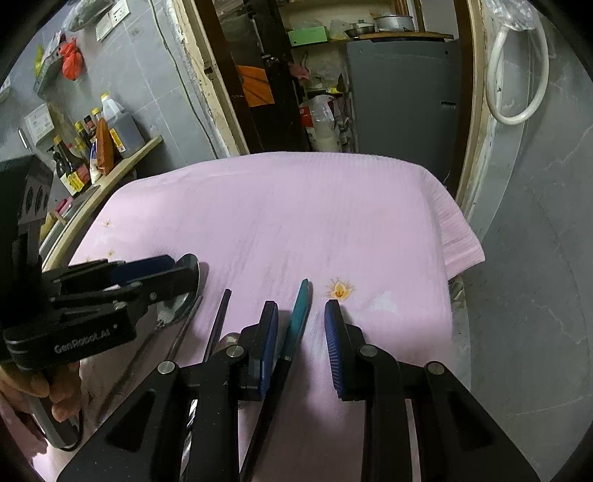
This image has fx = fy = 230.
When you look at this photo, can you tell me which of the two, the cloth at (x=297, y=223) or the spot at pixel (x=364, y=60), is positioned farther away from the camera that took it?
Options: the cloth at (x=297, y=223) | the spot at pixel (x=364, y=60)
the spot at pixel (x=364, y=60)

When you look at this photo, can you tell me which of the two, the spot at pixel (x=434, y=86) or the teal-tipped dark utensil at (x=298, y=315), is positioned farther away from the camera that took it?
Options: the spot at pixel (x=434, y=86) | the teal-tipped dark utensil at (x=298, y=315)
the spot at pixel (x=434, y=86)

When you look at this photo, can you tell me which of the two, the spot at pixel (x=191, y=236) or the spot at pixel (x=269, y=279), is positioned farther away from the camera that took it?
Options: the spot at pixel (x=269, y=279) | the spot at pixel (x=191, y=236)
the spot at pixel (x=191, y=236)

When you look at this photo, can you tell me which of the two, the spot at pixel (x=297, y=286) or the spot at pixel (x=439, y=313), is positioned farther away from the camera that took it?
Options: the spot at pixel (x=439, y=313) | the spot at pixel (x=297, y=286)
the spot at pixel (x=297, y=286)

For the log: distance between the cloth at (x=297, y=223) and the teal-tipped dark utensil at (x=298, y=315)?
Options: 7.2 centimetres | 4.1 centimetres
7.2 centimetres

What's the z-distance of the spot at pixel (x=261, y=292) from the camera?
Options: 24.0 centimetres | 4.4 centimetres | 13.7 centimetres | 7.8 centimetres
13.7 centimetres

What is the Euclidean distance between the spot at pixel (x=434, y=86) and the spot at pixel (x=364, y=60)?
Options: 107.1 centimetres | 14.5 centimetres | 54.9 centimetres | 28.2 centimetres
28.2 centimetres

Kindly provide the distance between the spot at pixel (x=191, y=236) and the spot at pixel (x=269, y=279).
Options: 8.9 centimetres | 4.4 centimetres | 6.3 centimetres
8.9 centimetres

